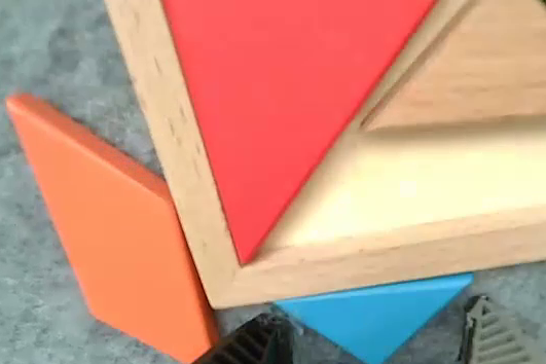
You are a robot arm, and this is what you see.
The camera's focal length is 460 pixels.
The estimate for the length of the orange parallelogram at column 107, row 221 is 2.2 inches.
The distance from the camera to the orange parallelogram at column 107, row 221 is 3.8 inches.
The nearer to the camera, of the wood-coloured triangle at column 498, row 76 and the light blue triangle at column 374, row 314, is the wood-coloured triangle.
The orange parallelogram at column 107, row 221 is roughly 1.0 inches across.
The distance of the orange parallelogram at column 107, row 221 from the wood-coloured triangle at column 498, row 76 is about 3.2 inches.
